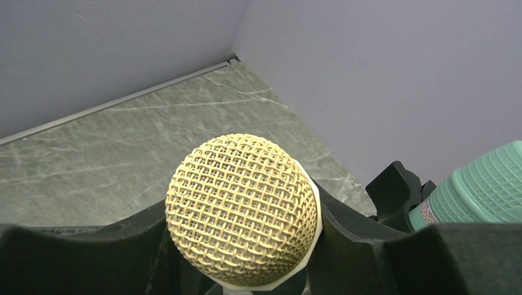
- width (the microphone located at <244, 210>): 5.0 centimeters
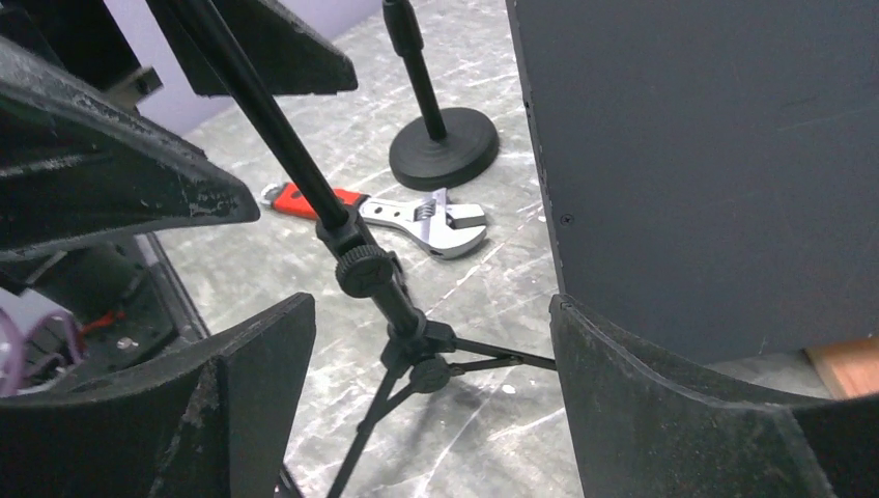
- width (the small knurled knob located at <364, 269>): 2.2 centimeters
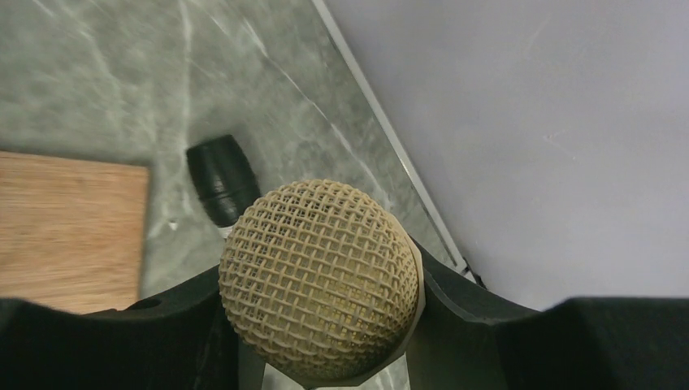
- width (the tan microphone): 5.1 centimeters
